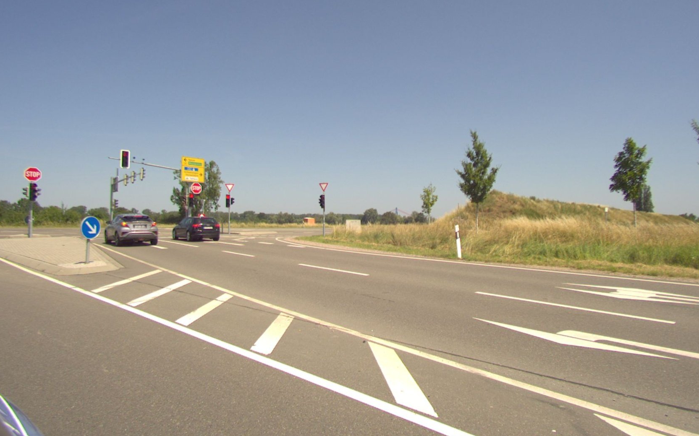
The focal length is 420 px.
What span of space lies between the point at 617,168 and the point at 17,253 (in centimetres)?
2998

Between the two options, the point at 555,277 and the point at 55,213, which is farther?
the point at 55,213

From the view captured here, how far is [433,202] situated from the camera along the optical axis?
43165 millimetres

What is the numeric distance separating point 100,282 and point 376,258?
834 centimetres

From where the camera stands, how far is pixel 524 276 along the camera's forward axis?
9774 millimetres

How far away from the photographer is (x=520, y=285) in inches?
337

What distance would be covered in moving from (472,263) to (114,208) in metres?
50.8

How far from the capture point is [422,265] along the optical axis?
11853mm

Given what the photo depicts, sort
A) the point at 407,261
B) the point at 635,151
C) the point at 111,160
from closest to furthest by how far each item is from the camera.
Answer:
the point at 407,261
the point at 635,151
the point at 111,160

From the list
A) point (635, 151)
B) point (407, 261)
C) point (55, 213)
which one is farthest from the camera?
point (55, 213)

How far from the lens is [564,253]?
14429 mm

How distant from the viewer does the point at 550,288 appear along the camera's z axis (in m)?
8.21

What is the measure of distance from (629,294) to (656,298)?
39 cm

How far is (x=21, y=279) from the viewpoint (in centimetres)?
1005

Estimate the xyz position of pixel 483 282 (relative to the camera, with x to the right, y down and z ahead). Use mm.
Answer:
(2853, 1337, 8952)

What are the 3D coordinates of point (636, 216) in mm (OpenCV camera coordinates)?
(16459, -80, 24136)

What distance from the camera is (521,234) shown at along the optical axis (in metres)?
16.7

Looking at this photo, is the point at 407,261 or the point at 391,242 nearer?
the point at 407,261

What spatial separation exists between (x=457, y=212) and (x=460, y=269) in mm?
40878

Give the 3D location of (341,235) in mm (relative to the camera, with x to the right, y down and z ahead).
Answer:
(-512, 1162, 28009)

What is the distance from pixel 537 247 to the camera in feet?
50.9

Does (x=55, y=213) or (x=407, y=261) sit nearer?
(x=407, y=261)

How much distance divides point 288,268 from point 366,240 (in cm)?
1281
